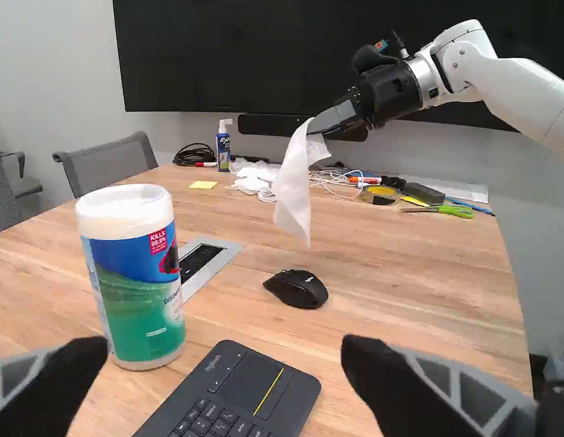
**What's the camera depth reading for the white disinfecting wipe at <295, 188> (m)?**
0.504

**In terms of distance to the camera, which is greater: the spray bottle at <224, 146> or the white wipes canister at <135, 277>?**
spray bottle

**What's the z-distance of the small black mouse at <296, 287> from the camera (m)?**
0.539

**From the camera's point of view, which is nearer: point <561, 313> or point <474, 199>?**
point <474, 199>

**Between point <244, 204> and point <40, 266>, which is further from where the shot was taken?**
point <244, 204>

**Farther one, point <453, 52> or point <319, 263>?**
point <319, 263>

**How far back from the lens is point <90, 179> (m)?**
1.107

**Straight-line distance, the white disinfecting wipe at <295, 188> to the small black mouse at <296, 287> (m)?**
0.153

